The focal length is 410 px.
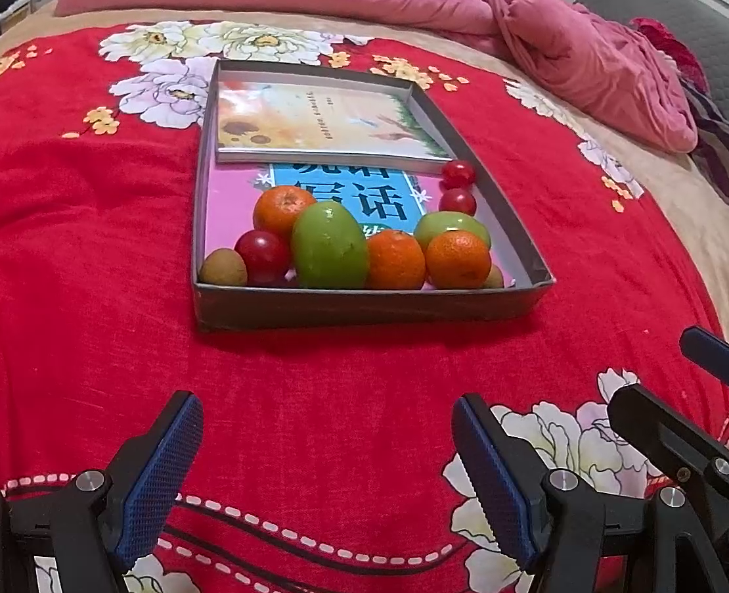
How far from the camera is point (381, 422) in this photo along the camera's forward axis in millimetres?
202

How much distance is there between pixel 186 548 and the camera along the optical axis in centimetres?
13.9

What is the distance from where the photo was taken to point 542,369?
24.9 cm

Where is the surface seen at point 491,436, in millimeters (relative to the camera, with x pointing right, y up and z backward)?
(33, -35, -95)

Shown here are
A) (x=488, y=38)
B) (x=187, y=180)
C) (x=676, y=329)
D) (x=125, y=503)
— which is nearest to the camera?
(x=125, y=503)

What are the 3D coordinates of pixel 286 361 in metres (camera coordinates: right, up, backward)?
(-0.040, -0.034, -0.207)

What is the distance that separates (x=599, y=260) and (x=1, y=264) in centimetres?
48.4

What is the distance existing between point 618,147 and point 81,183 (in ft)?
2.605

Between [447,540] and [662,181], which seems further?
[662,181]

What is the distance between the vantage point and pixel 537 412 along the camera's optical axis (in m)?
0.229

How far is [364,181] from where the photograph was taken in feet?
1.021

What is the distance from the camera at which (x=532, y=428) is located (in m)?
0.221

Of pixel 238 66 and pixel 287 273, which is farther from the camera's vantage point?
pixel 238 66

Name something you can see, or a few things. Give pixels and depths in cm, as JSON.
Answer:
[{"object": "red flowered blanket", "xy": [12, 248], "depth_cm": 19.1}]

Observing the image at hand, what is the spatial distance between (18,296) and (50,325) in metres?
0.034

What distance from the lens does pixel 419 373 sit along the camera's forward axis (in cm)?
22.5

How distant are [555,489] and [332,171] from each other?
0.928 ft

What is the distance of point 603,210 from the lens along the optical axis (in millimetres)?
393
